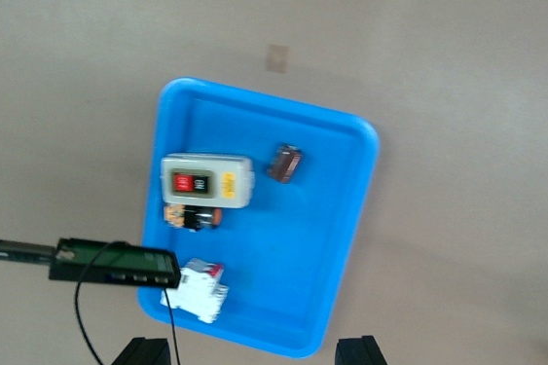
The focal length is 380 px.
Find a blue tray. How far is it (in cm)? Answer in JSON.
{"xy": [281, 246], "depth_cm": 50.4}
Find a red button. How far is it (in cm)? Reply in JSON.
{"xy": [184, 185], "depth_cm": 44.2}
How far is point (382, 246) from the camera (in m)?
0.483
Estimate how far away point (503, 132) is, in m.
0.423
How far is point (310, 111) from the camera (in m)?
0.424
